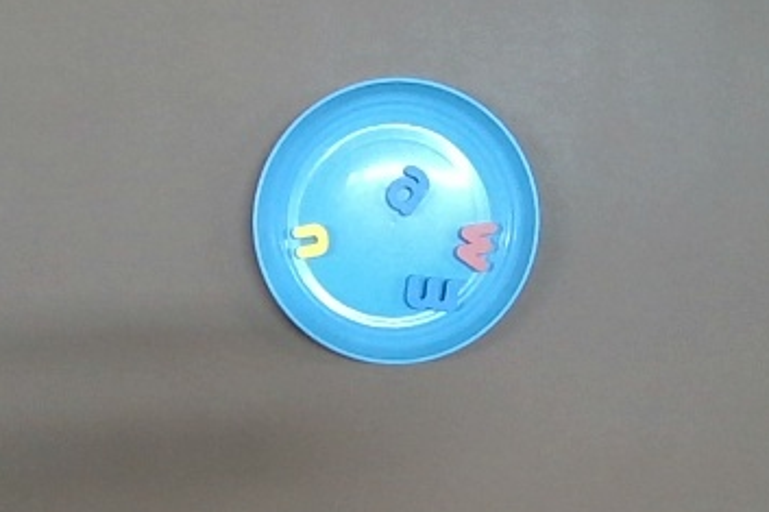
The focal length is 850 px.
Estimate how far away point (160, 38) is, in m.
0.598
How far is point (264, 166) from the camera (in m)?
0.608
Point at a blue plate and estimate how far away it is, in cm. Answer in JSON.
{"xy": [395, 203], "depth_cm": 59.8}
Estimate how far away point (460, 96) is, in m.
0.574
